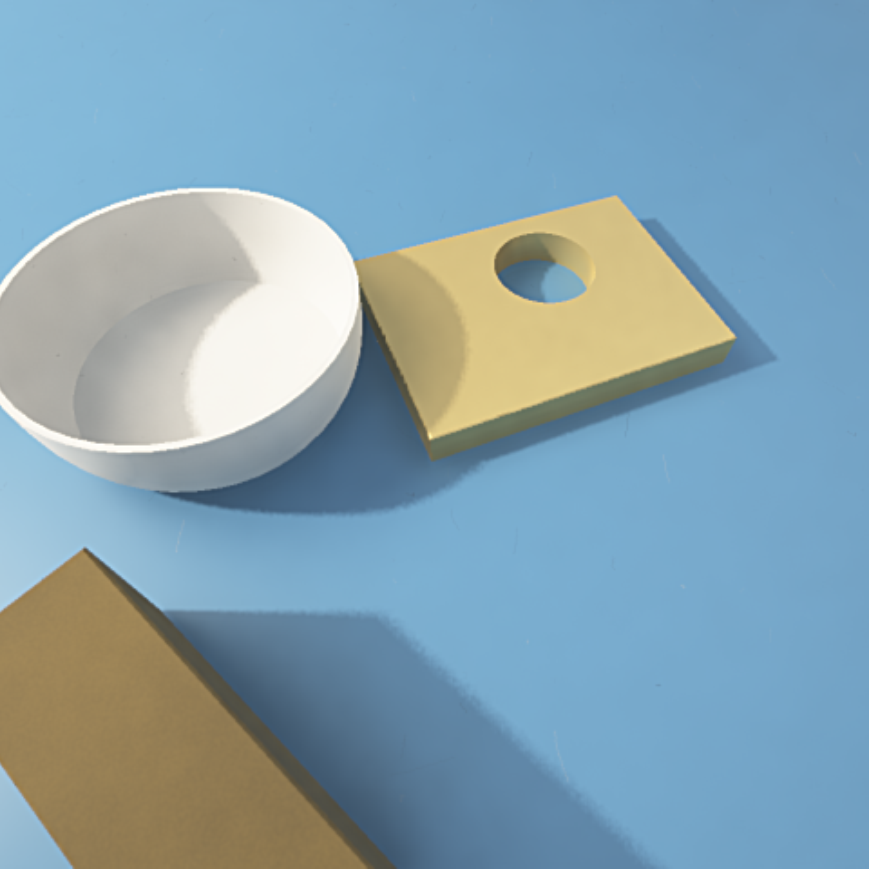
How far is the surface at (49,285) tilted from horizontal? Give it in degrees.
about 86°
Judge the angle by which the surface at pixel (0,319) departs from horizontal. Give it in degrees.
about 88°
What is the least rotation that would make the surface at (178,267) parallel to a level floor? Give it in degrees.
about 69°
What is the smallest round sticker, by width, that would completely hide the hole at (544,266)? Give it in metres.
about 0.044 m
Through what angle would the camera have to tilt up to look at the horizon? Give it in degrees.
about 57°
